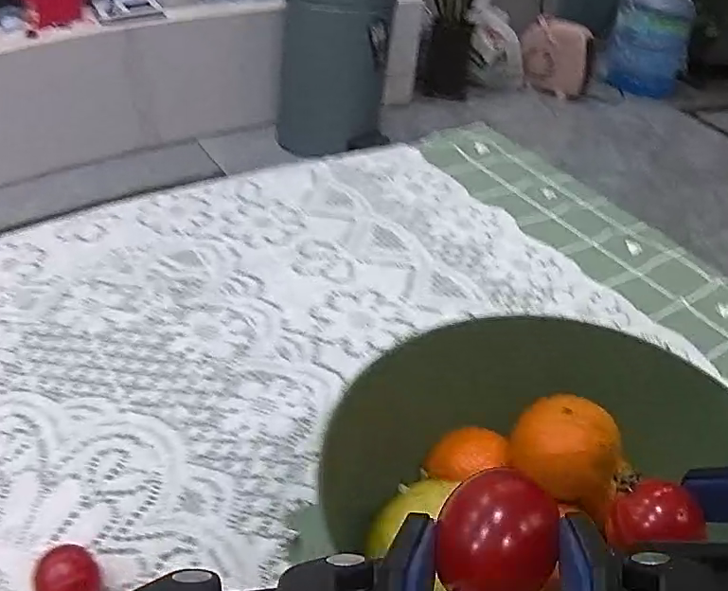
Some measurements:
Question: Compute the depth of the point at x=50, y=500 in camera coordinates. Use a full sentence.
Answer: The depth of the point at x=50, y=500 is 12.6 in.

Question: Estimate how far from the lens the point at x=261, y=41 is. Use a full sentence.
Answer: From the viewpoint of this photo, the point at x=261, y=41 is 62.7 in away.

Question: From this vantage point, how far off is the point at x=628, y=385? Use a full sentence.
Answer: Looking through the camera, the point at x=628, y=385 is about 12.6 in away.

Question: closest to cam between the point at x=8, y=241 and the point at x=379, y=590? Use a full sentence.
Answer: Of the point at x=8, y=241 and the point at x=379, y=590, the camera is closer to the point at x=379, y=590.

